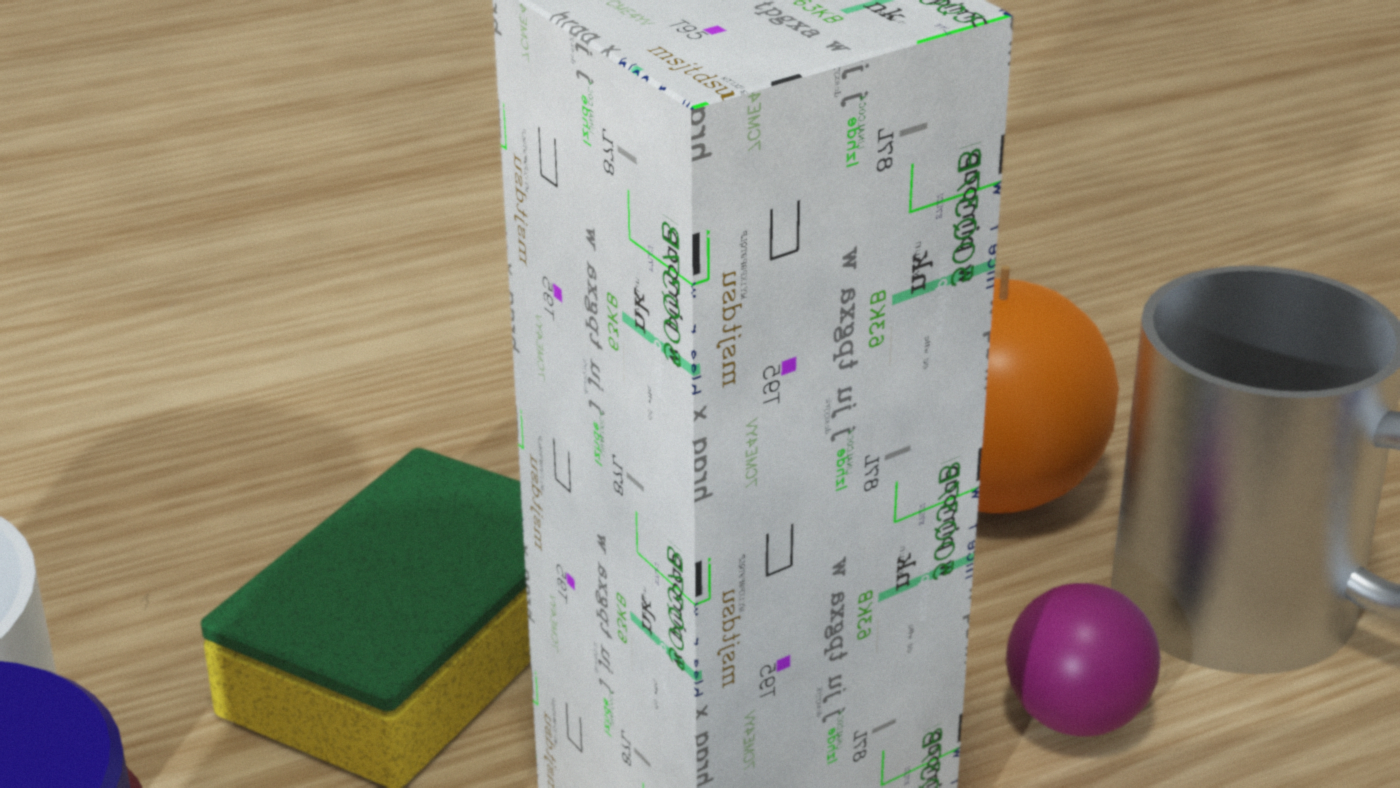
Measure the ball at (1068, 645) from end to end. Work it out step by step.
Real size: about 3.9 cm
Opposite edges: (1028, 604), (1137, 714)
Size in pixels = sqrt((1137 - 1028)^2 + (714 - 604)^2) = 155 px
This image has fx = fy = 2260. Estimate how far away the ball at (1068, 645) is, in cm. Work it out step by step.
Distance from the camera = focal length * real size / size in pixels = 2260 * 3.9 / 155 = 56.9 cm
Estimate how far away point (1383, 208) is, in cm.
84.4
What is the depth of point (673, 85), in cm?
40.8
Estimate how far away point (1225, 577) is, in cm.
59.9
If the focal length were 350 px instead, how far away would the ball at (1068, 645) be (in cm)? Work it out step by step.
Distance from the camera = focal length * real size / size in pixels = 350 * 3.9 / 155 = 8.8 cm
